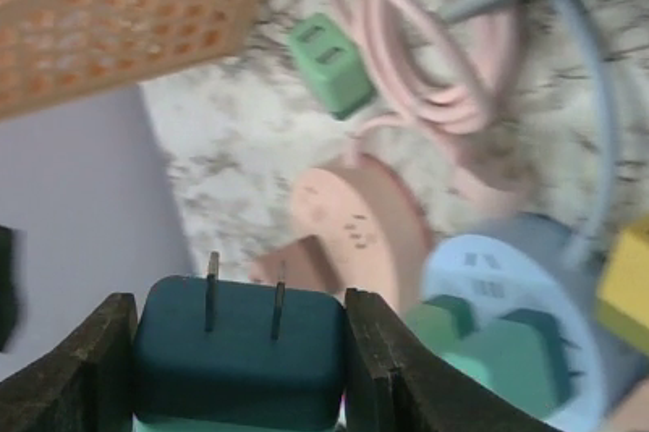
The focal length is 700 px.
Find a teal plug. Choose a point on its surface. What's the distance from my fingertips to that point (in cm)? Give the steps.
Where the fingertips would meet: pixel (246, 305), depth ≈ 14.9 cm
Teal plug: pixel (327, 59), depth ≈ 35.9 cm
Forward = object depth - fingertip depth = 35.9 - 14.9 = 21.0 cm
Right of the fingertips ≈ 3.2 cm
Down from the fingertips ≈ -10.0 cm
Straight-line distance = √(forward² + right² + down²) = √(21.0² + 3.2² + (-10.0)²) = 23.5 cm
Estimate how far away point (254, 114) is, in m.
0.526
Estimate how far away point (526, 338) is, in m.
0.283
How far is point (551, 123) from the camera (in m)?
0.295
